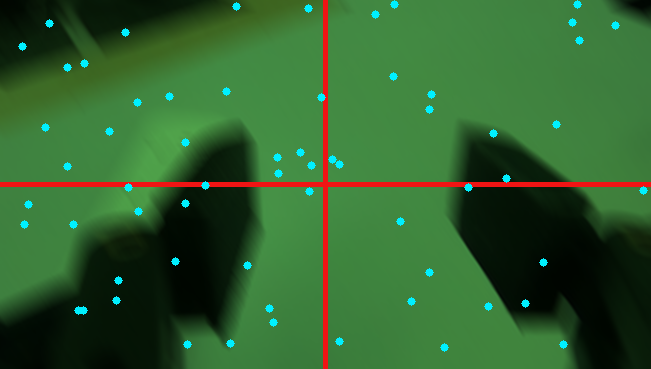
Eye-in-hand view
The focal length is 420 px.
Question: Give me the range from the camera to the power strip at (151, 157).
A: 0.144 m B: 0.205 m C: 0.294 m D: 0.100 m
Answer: C

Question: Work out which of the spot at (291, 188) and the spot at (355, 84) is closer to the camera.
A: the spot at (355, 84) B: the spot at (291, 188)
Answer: B

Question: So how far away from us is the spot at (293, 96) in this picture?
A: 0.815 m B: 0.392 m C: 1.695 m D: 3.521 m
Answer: B

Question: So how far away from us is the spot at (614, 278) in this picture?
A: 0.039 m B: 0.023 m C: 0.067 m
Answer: C

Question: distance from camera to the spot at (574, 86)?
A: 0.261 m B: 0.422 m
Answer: B

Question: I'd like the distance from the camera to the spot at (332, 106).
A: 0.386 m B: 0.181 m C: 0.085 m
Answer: A

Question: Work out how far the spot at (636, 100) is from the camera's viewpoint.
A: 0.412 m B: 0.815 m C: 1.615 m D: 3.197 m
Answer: A

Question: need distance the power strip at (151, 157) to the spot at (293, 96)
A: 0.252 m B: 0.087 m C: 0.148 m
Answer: C

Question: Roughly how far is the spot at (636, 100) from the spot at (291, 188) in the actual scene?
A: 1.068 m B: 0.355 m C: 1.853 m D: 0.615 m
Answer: B

